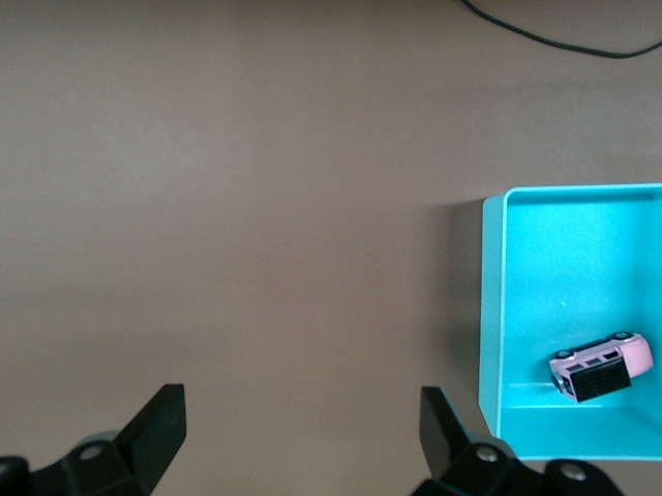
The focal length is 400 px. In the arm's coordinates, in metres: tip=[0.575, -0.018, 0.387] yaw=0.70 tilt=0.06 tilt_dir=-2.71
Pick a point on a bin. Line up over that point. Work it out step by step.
Bin: at (494, 310)
Going straight down, the gripper lands at: (339, 265)
Error right in the picture ≈ 0.180 m
Error up in the picture ≈ -0.041 m
Picture right, in the arm's axes = (cos(yaw), sin(yaw)) = (cos(0.70), sin(0.70)) = (0.765, 0.644)
Picture up, in the arm's axes = (-sin(yaw), cos(yaw)) = (-0.644, 0.765)
Move = error right × picture right + error up × picture up = 0.180 × (0.765, 0.644) + (-0.041) × (-0.644, 0.765) = (0.164, 0.085) m
Target = tip + move = (0.575, -0.018) + (0.164, 0.085) = (0.739, 0.067) m
Length of the move = √(0.164² + 0.085²) = 0.185 m
Lined up before the move (within 0.02 m)? 0.185 ≥ 0.02, so no
